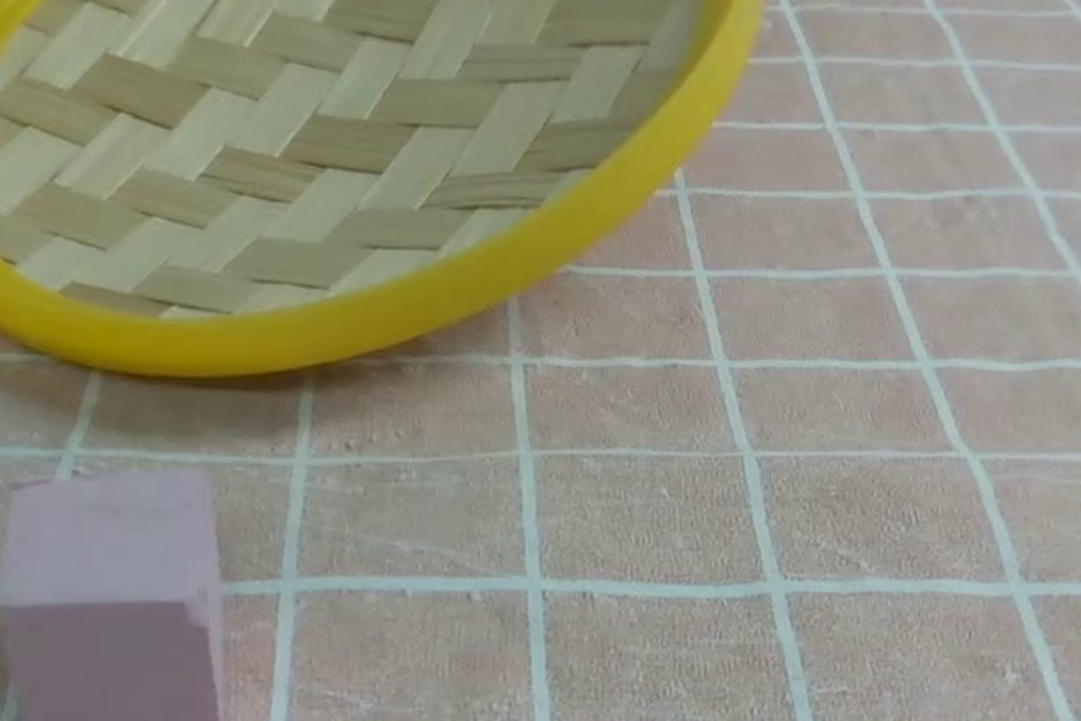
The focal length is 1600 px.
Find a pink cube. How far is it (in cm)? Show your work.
Pixel: (112, 535)
Endpoints: (0, 617), (221, 606)
Apparent span = sqrt((221 - 0)**2 + (617 - 606)**2) = 221 px
True span ~ 3.5 cm
Distance from the camera = focal length * true span / apparent span = 1600 * 3.5 / 221 = 25.3 cm
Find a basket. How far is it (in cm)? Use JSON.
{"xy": [263, 133], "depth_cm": 41.5}
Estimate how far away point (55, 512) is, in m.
0.276
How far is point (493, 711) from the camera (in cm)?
29.2
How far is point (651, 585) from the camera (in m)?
0.317
